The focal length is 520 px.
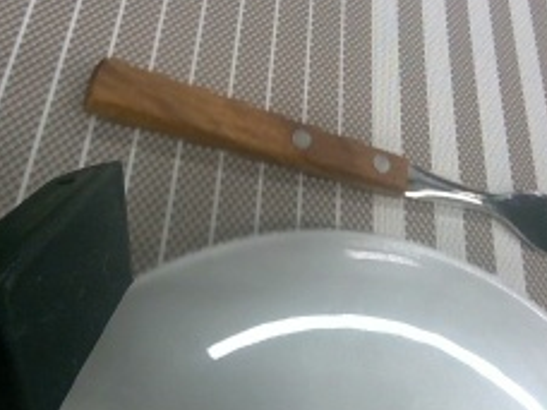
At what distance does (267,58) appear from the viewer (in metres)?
0.18

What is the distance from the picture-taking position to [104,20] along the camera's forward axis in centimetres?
16.5

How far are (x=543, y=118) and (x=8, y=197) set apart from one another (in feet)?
0.63

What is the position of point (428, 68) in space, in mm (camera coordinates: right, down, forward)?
(60, -53, 196)

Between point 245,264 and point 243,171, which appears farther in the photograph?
point 243,171

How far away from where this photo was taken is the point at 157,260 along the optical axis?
0.14 meters

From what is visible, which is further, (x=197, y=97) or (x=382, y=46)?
(x=382, y=46)

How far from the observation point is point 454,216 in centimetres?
17.5

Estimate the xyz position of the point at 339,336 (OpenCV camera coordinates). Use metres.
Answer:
(0.018, 0.035, 0.141)

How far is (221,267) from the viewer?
13.1cm

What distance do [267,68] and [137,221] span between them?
69 millimetres

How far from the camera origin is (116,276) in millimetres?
96

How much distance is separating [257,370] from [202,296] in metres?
0.02

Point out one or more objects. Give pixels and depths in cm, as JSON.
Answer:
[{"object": "plate", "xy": [344, 365], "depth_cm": 14.0}]

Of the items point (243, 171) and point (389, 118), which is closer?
point (243, 171)

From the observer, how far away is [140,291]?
0.12m

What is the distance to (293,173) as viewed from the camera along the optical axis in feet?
0.54

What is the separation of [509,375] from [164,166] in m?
0.12
